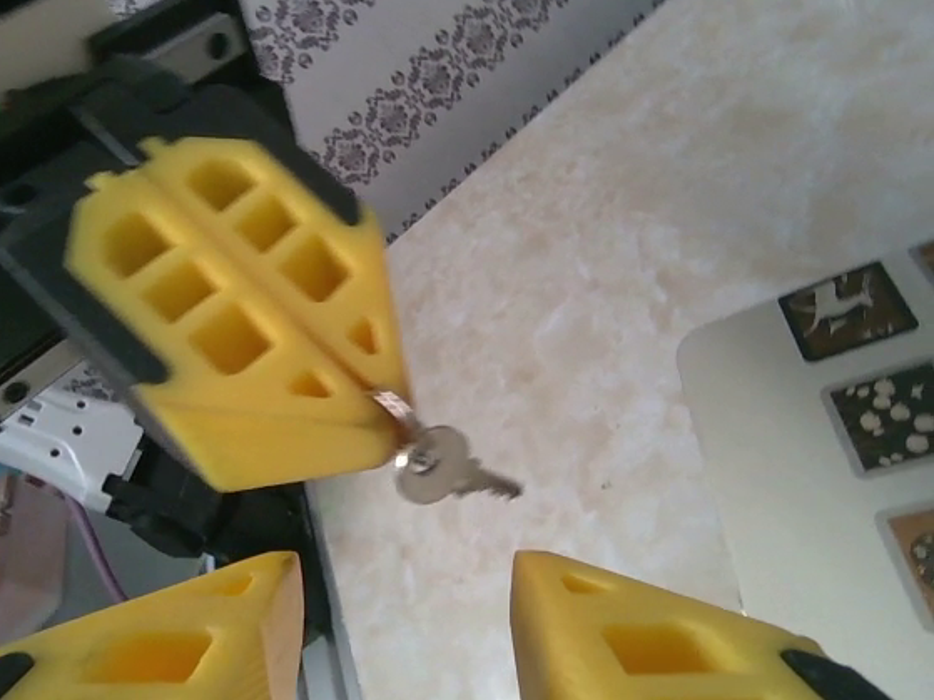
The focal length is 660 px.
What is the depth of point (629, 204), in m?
0.498
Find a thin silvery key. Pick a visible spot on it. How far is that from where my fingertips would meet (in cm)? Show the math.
Where the fingertips would meet: at (407, 584), depth ≈ 9.3 cm
Thin silvery key: at (438, 466), depth ≈ 11.2 cm
Ahead = object depth − fingertip depth = 11.2 − 9.3 = 1.9 cm
Right of the fingertips ≈ 0.5 cm
Down from the fingertips ≈ -1.3 cm
Total distance = √(ahead² + right² + down²) = √(1.9² + 0.5² + (-1.3)²) = 2.4 cm
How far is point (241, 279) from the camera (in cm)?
10.8
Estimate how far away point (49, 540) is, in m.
0.721
